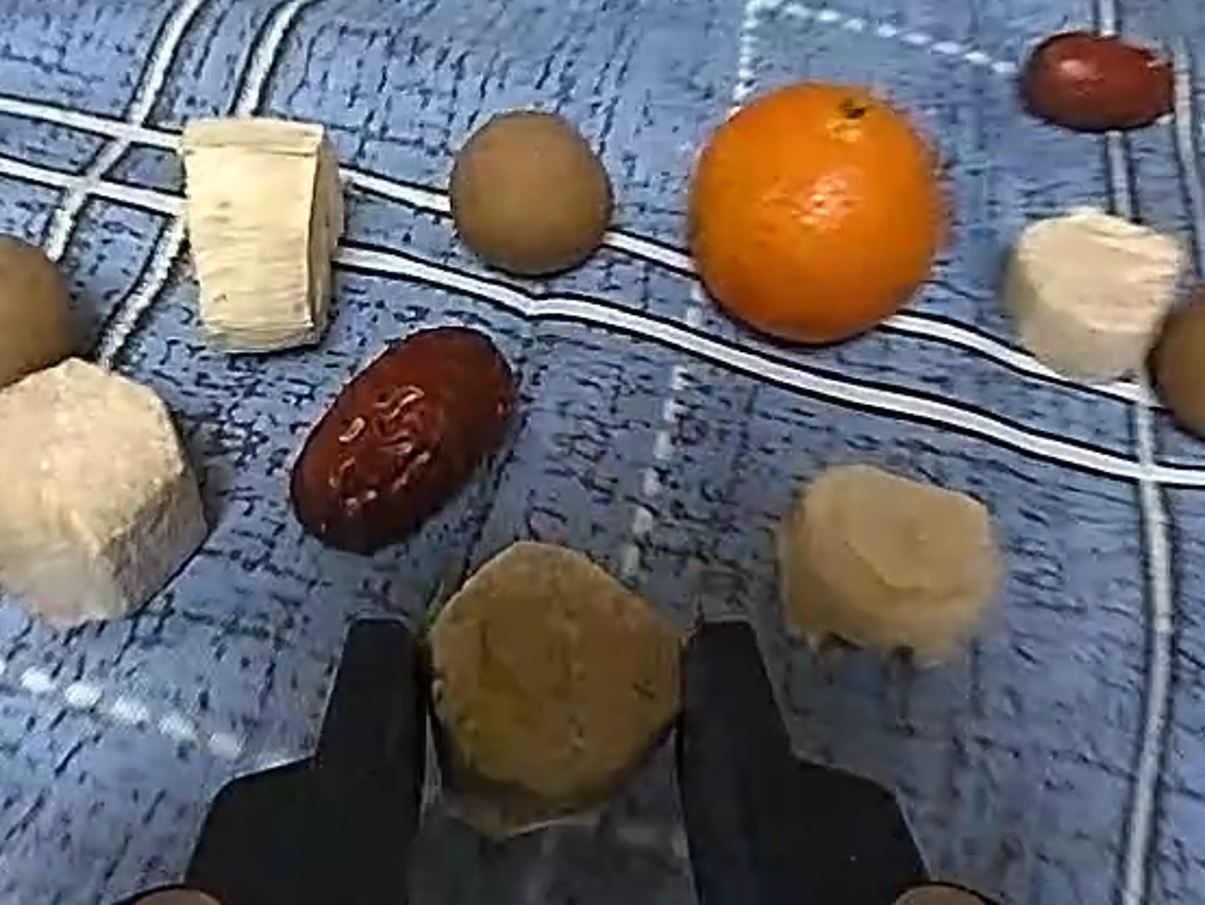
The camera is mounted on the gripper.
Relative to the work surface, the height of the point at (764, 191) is 0.9 inches.
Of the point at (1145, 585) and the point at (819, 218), the point at (819, 218) is higher.
